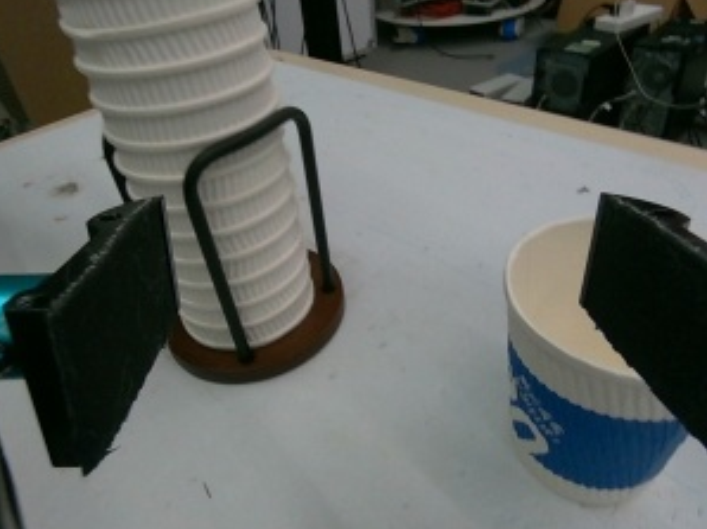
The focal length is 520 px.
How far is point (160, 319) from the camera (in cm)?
9.5
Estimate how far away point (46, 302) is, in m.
0.06
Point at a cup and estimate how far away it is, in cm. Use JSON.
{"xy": [570, 418], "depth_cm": 16.7}
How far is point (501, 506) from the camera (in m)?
0.20
